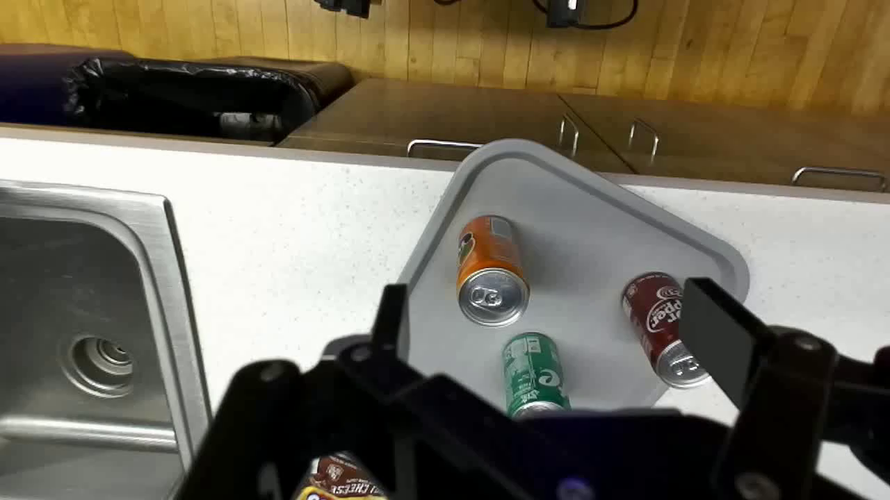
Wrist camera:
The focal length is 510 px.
the depth at the white counter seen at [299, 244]? Answer in a sentence. The camera is 493 millimetres from the white counter.
Of the orange fanta can seen at [489, 249] and the green sprite can seen at [532, 371], which sits deeper in the scene? Answer in a sentence. The green sprite can, it's more distant.
Please compare the gray tray and the snack bag and say which is nearer to the camera. Answer in a sentence. The gray tray is closest.
